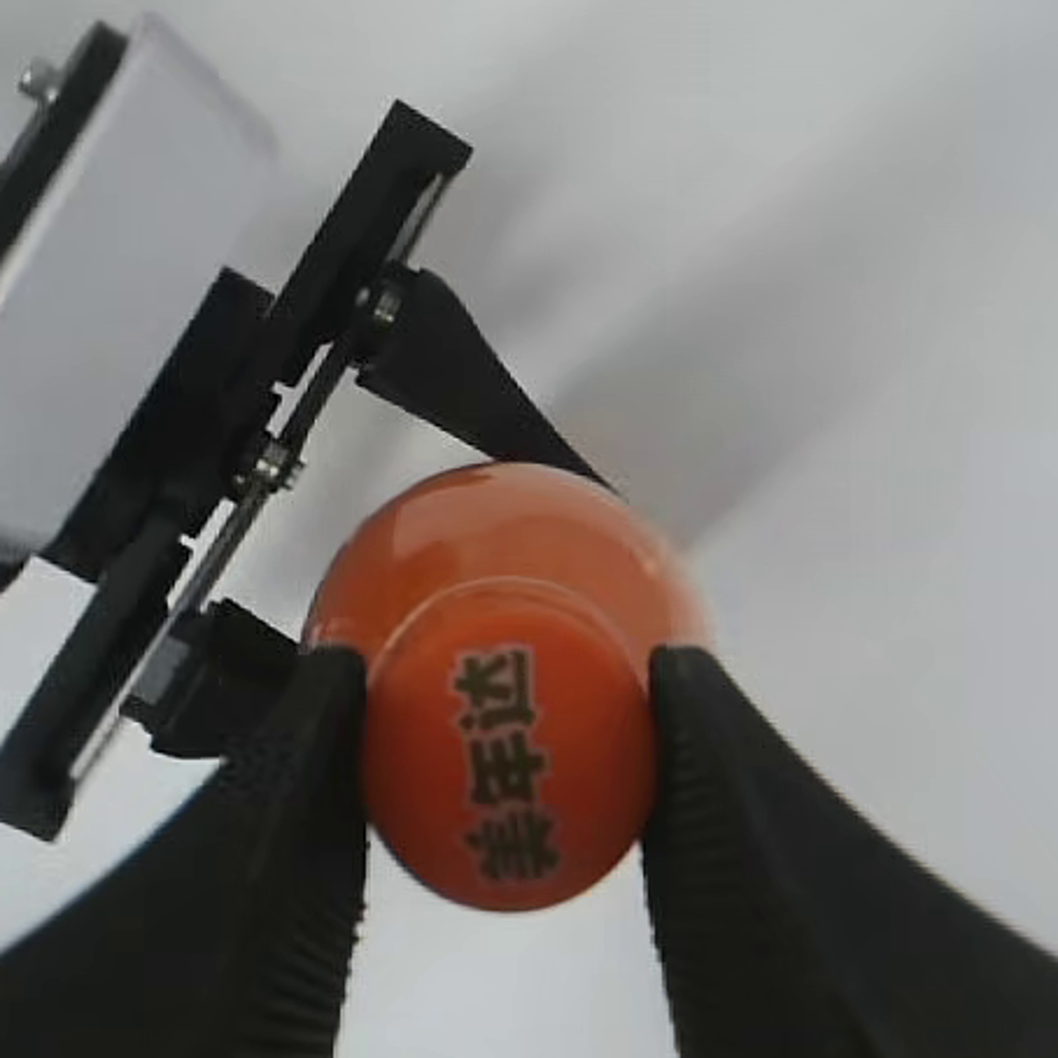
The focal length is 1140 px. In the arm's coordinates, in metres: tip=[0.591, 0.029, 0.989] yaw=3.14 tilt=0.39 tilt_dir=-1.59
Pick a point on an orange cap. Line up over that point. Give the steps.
Orange cap: at (511, 779)
Going straight down, the gripper lands at: (511, 740)
Offset right in the image ~ 0.000 m
Offset up in the image ~ 0.000 m
Image right, in the arm's axes = (cos(yaw), sin(yaw)) = (cos(3.14), sin(3.14)) = (-1.000, 0.002)
Image up, in the arm's axes = (-sin(yaw), cos(yaw)) = (-0.002, -1.000)
Move = offset right * image right + offset up * image up = 0.000 * (-1.000, 0.002) + 0.000 * (-0.002, -1.000) = (0.000, 0.000) m
New position = tip + move = (0.591, 0.029) + (0.000, 0.000) = (0.591, 0.029) m
Distance to move = sqrt(0.000**2 + 0.000**2) = 0.000 m
Lined up to begin with (within 0.02 m)? 0.000 < 0.02, so yes
